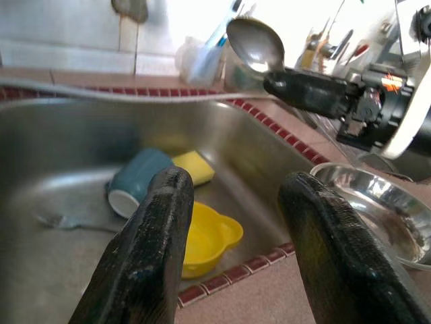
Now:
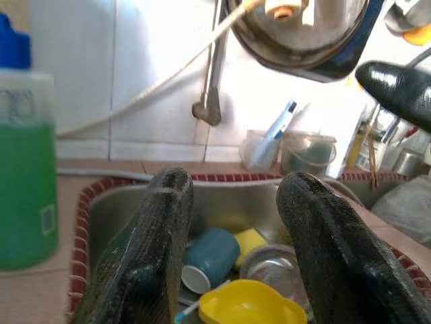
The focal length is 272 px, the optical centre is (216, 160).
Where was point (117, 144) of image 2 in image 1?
[10, 45]
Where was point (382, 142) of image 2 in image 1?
[332, 59]
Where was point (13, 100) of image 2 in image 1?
out of view
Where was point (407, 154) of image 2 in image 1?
[354, 74]
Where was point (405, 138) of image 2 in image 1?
[353, 56]
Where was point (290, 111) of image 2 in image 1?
[234, 9]
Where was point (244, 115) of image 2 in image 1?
[181, 15]
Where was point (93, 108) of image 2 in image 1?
out of view
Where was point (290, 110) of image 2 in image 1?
[234, 8]
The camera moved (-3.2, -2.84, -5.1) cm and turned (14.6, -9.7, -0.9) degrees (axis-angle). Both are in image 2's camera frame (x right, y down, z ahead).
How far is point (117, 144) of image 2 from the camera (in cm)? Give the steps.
In image 1: (10, 45)
Lens distortion: small
Corrected for the turn = (10, 45) rotated by (-14.6, 9.7, 0.9) degrees = (86, 125)
Disparity in x = 86 − 117 = -31 px
Pixels from centre = 86 − 216 = -130 px
Depth = (focal length × move right − pixels from centre × move ahead) / disparity = (272 × (-3.2) − (-130) × (-5.1)) / (-31) = (-870.4 − 663) / (-31) = -1533.4 / (-31) = 49.5 cm
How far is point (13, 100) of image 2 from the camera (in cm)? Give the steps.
In image 1: out of view, so can't triangulate
Estimated depth ≈ 19.3 cm
